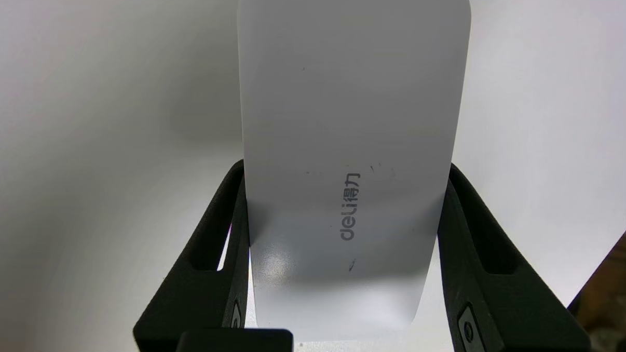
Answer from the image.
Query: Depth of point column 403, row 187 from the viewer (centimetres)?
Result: Roughly 10.7 centimetres from the viewpoint.
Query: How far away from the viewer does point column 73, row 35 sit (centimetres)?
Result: Around 14.4 centimetres.
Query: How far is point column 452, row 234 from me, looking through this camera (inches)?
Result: Point column 452, row 234 sits about 3.9 inches away.
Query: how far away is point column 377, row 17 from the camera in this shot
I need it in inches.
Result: Estimated at 3.6 inches.
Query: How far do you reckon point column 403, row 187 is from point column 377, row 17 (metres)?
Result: 0.050 metres
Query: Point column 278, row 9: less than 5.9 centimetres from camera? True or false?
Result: False.
